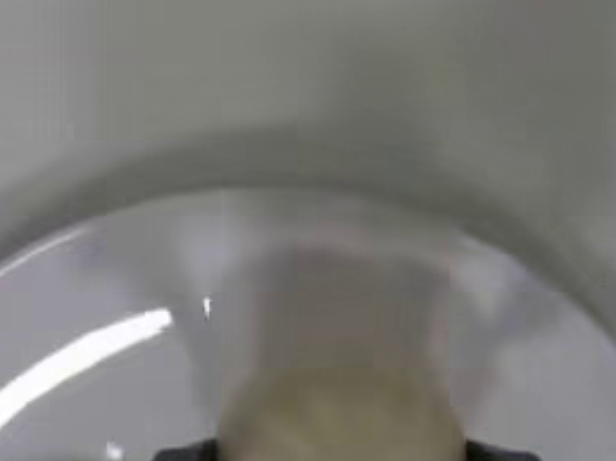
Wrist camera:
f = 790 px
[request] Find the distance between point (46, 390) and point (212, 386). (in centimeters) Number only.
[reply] 5.4
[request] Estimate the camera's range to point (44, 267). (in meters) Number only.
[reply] 0.247
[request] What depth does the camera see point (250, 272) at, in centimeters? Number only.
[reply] 26.0
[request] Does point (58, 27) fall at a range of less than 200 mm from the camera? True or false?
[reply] False.
